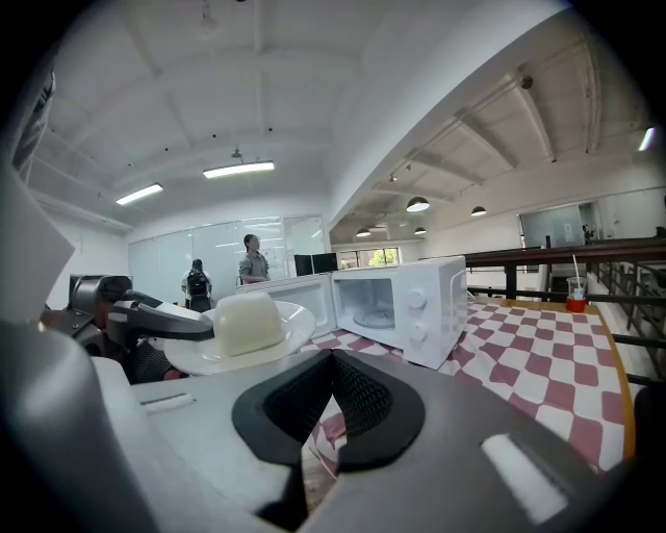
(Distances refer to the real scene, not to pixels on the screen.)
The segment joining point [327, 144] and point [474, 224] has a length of 4.69 meters.
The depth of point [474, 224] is 3.77 meters.
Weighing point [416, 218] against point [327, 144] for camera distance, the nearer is point [327, 144].
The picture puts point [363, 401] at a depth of 0.07 meters.
